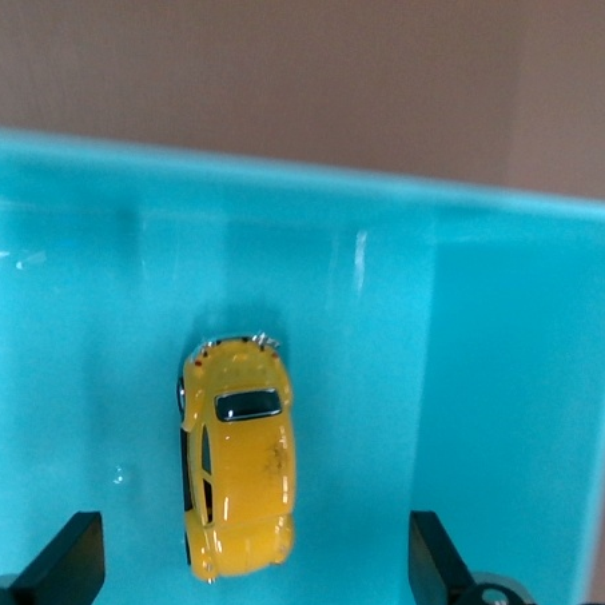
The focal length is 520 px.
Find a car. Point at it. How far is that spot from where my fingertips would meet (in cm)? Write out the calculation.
Where the fingertips would meet: pixel (257, 522), depth: about 16.4 cm
Car: pixel (239, 473), depth: about 19.3 cm
Forward = object depth - fingertip depth = 19.3 - 16.4 = 2.9 cm
Right of the fingertips: about -0.8 cm
Down from the fingertips: about -0.7 cm
Distance = sqrt(forward^2 + right^2 + down^2) = sqrt(2.9^2 + (-0.8)^2 + (-0.7)^2) = 3.1 cm
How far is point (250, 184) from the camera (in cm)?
14.7
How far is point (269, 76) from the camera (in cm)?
21.4
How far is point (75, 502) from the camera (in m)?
0.216
